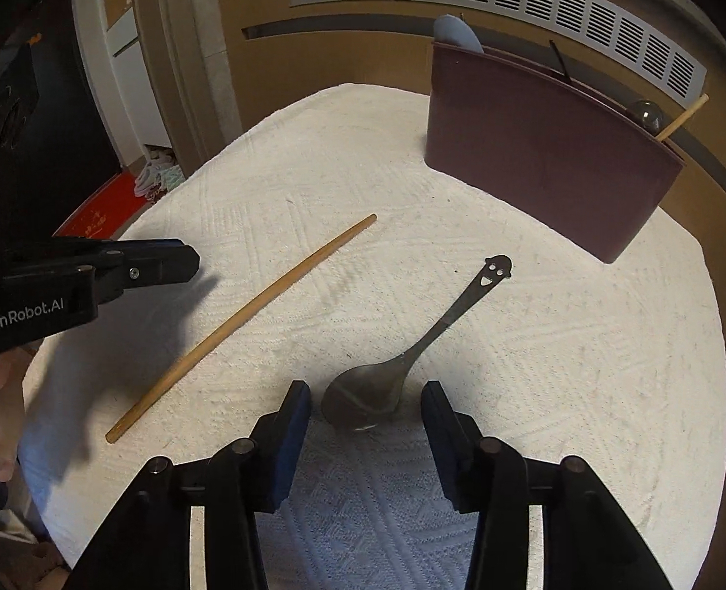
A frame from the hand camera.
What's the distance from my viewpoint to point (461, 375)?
Approximately 129 mm.
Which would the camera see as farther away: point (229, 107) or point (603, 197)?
Point (229, 107).
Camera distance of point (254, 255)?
Approximately 172 mm.
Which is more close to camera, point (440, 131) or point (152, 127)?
Point (440, 131).
